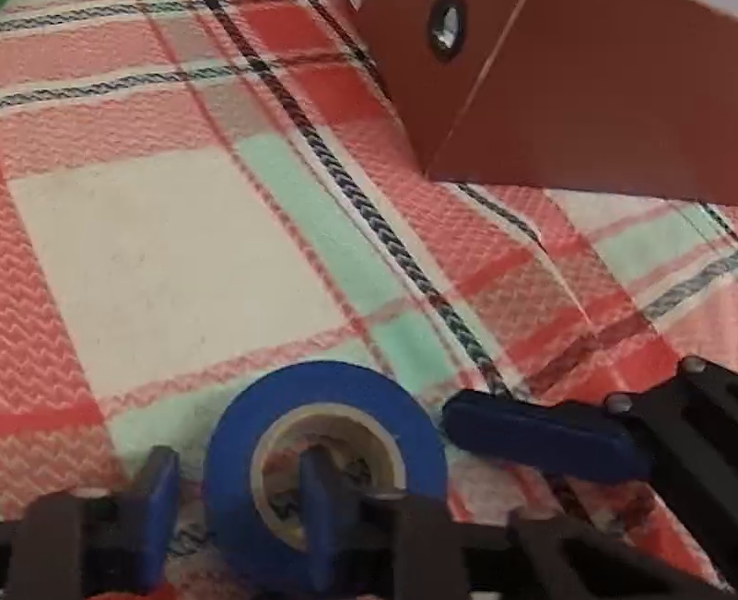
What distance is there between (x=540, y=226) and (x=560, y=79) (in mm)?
58

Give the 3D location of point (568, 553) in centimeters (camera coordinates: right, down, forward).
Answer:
(2.9, 3.5, 8.9)

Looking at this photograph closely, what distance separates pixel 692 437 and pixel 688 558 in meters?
0.057

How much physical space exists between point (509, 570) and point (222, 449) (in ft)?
0.232

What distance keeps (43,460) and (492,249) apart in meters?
0.154

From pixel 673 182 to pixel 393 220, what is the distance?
0.498 feet

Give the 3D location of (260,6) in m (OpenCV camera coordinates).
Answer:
(-0.044, -0.131, 0.284)

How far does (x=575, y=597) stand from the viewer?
7.2 cm

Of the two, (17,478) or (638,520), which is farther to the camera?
(638,520)

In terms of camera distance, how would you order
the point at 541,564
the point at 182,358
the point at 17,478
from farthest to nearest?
the point at 182,358
the point at 17,478
the point at 541,564

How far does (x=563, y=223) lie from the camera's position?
0.855ft

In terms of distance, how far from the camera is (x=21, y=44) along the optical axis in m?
0.223

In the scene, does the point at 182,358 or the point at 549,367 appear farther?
the point at 549,367

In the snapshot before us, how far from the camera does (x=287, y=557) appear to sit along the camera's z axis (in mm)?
134

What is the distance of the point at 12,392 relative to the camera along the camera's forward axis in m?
0.147

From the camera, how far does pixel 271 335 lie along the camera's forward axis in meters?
0.184

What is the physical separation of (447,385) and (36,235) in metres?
0.124

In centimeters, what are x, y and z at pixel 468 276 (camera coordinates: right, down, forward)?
(3.2, -0.7, 22.0)

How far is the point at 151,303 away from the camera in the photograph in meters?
0.176

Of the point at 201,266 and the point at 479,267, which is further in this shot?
the point at 479,267

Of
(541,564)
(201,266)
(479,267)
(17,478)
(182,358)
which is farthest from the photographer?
(479,267)

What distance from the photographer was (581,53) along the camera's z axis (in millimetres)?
208

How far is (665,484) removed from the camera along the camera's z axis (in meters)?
0.151
